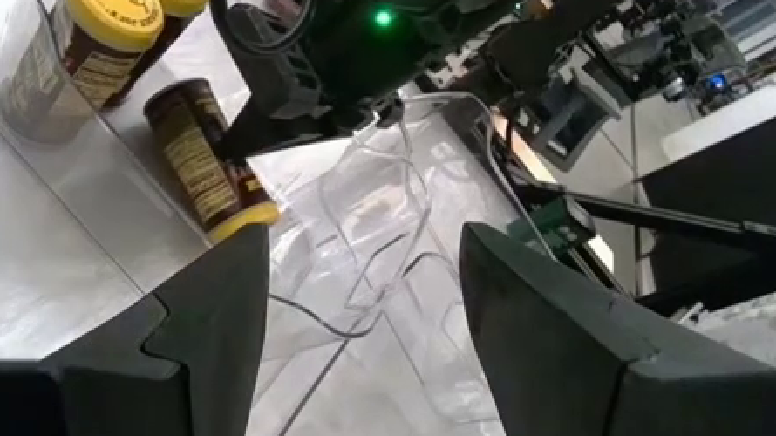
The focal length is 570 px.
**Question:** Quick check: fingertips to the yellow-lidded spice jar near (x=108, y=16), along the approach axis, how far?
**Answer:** roughly 17.7 centimetres

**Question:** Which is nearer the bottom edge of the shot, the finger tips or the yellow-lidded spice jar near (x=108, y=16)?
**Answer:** the finger tips

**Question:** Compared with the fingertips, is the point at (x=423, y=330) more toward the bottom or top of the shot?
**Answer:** bottom

